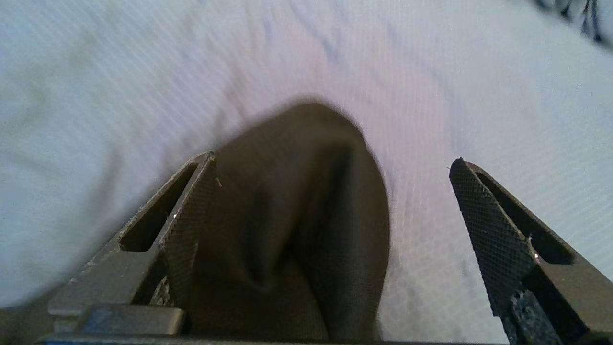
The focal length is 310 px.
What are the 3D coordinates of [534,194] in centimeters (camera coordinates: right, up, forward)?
(21.1, -2.0, 28.4)

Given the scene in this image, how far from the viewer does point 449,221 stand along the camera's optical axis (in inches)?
10.09

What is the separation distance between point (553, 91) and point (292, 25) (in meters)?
0.307

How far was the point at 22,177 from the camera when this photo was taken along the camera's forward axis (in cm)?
19.6

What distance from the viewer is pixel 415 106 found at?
0.986 ft

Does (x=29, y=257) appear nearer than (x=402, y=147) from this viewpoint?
Yes

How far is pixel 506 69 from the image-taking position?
1.158 ft

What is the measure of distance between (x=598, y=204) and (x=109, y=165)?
1.400 ft

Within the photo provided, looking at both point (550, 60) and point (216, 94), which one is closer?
point (216, 94)

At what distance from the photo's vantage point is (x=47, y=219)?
0.620ft

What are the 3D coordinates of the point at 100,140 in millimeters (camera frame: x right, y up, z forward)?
(-148, 23, 218)

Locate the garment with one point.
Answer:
[296, 215]

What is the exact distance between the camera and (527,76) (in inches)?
13.95

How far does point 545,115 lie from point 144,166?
397mm

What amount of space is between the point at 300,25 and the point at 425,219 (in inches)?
8.71

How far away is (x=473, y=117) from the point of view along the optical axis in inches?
12.24

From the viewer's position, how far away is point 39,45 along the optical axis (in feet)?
0.779

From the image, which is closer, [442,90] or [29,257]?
[29,257]
